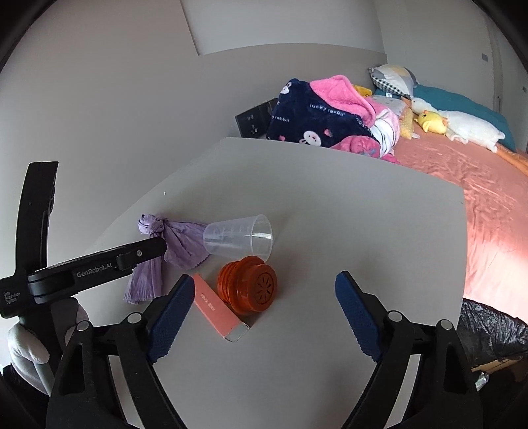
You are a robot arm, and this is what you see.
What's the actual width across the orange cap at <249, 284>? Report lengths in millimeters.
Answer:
46 mm
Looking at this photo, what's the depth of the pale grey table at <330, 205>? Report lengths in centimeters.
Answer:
21.8 cm
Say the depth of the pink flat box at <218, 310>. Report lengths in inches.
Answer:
5.5 in
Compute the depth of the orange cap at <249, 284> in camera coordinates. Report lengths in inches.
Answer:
5.1 in
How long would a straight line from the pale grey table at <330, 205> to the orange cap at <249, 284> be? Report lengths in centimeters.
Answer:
13.6 cm
